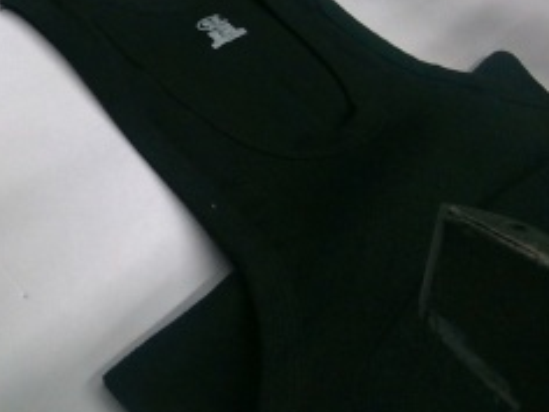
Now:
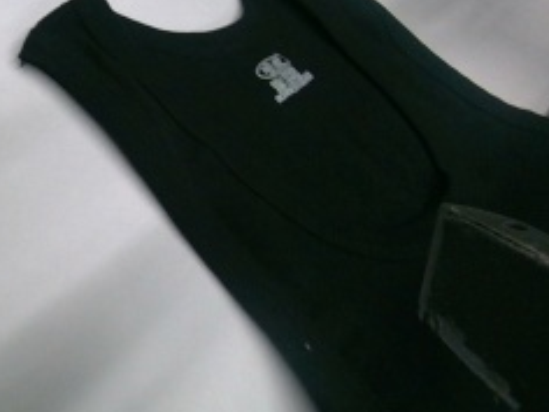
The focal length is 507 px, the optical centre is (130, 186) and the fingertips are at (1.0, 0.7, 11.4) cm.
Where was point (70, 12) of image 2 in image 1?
out of view
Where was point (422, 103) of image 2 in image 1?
[341, 55]
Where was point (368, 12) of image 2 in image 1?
out of view
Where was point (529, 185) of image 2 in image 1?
[431, 118]
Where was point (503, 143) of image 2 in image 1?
[411, 87]
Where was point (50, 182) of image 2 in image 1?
[18, 90]
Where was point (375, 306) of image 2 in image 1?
[280, 188]
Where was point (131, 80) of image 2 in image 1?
[88, 22]
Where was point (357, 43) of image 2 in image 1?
[288, 9]
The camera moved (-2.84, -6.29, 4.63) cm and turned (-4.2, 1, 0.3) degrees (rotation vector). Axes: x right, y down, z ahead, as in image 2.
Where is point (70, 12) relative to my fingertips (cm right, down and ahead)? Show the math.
Same point in image 1: out of view, so can't triangulate
Depth by eye ≈ 23.4 cm
Right of the camera = (x - centre x) * depth / focal length = (70 - 130) * 23.4 / 507 = -2.8 cm
Down from the camera = (y - centre y) * depth / focal length = (12 - 186) * 23.4 / 507 = -8.0 cm
From the fingertips = (right, down, depth) - fingertips = (-2.8, -8.0, 23.4) - (1.0, 0.7, 11.4) = (-3.8, -8.7, 12.0) cm
Would the fingertips close on that exact spot? no
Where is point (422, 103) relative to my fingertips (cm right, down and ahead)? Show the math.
Same point in image 1: (341, 55)
Lens distortion: small
Without the rotation = (341, 55) rotated by (4.2, -1, -0.3) degrees = (334, 15)
Shift in x = 334 - 422 = -88 px
Pixels from centre = 334 - 130 = 204 px
Depth = (focal length * move right - pixels from centre * move ahead) / shift = (507 * (-2.84) - 204 * 4.63) / (-88) = (-1439.88 - 944.52) / (-88) = -2384.4 / (-88) = 27.1 cm
Right of the camera ≈ 15.8 cm
Down from the camera ≈ -4.5 cm
From the fingertips = (right, down, depth) - fingertips = (15.8, -4.5, 27.1) - (1.0, 0.7, 11.4) = (14.8, -5.2, 15.7) cm
Would the fingertips close on that exact spot? no
